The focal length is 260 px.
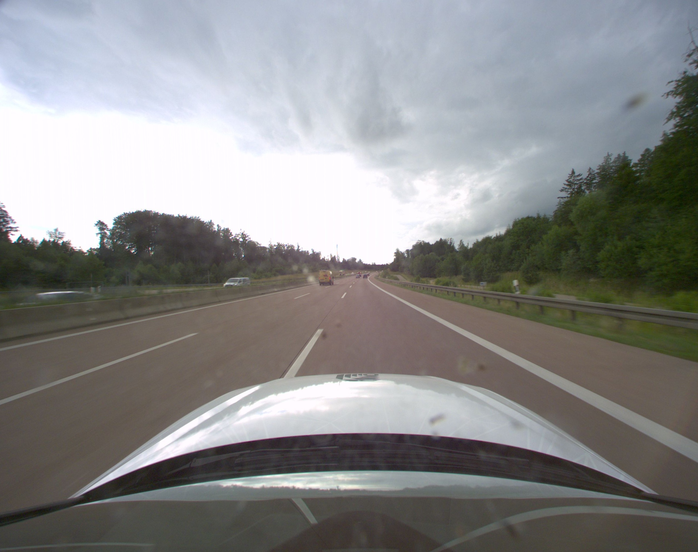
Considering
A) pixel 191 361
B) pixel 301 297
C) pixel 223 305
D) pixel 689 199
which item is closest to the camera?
pixel 191 361

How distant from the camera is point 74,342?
659 cm

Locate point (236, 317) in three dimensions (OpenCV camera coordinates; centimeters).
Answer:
(-467, 168, 1042)

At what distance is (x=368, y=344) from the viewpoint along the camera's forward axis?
5896 millimetres

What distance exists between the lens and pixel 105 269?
2701 inches

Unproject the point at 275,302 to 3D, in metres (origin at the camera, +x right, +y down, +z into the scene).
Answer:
(-4.95, 1.73, 16.38)

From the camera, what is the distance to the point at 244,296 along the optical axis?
21168mm

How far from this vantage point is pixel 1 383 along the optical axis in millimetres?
4020

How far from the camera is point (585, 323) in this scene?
7.28 meters

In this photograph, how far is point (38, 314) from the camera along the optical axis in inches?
303

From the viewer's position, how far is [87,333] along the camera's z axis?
24.9 feet

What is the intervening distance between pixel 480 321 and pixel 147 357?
883 cm

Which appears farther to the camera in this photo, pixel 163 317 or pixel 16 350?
pixel 163 317

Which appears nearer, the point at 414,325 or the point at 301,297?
the point at 414,325

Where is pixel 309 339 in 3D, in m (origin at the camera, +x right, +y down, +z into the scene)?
(-1.10, 1.58, 6.45)

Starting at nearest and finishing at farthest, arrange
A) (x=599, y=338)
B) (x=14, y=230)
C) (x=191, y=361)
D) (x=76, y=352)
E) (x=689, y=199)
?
1. (x=191, y=361)
2. (x=76, y=352)
3. (x=599, y=338)
4. (x=689, y=199)
5. (x=14, y=230)

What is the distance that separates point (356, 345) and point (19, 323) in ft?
31.0

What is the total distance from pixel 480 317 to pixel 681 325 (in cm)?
459

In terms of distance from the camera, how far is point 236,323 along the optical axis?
29.4 ft

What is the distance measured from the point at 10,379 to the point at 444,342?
25.3 ft

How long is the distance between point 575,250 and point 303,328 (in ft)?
147

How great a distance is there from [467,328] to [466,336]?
1.07m

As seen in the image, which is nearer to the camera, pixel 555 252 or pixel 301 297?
pixel 301 297
